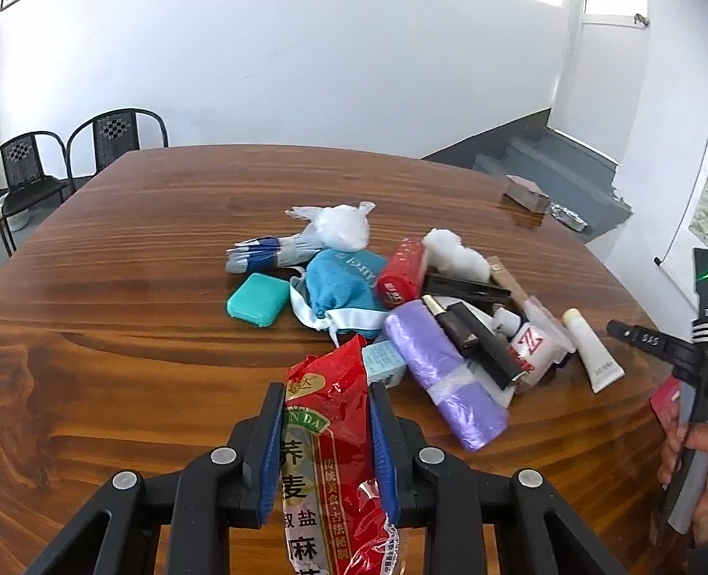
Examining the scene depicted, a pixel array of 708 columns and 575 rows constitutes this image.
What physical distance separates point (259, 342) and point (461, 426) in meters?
0.156

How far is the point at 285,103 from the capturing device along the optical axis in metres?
1.612

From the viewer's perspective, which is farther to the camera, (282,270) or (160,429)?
(282,270)

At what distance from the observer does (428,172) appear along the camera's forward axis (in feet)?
2.243

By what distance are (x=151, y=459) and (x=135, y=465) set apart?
0.039 ft

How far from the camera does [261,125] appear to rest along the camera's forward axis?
5.488ft

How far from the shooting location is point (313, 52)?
1.448 m

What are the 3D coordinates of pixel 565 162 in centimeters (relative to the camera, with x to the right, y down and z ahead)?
(130.6, -77.3, 163.5)

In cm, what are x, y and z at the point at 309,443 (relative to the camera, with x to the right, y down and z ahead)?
(-1.3, 4.8, 9.4)

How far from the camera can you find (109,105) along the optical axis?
4.478 feet

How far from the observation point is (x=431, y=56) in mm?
1506

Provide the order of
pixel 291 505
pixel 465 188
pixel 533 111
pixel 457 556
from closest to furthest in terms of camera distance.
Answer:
1. pixel 457 556
2. pixel 291 505
3. pixel 465 188
4. pixel 533 111

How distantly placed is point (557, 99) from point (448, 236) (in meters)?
2.172

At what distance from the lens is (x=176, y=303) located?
25.8 centimetres

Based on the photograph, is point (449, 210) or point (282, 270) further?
point (449, 210)

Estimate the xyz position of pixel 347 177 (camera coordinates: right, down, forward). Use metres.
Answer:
(-0.009, -0.195, 0.567)

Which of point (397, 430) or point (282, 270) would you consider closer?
point (397, 430)

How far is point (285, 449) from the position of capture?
0.093m

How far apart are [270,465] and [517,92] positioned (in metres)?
2.288

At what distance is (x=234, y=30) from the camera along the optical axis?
1292 millimetres

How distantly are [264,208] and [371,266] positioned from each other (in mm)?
206

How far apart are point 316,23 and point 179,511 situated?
1940 mm

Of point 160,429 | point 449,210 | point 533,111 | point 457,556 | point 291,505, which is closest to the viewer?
point 457,556
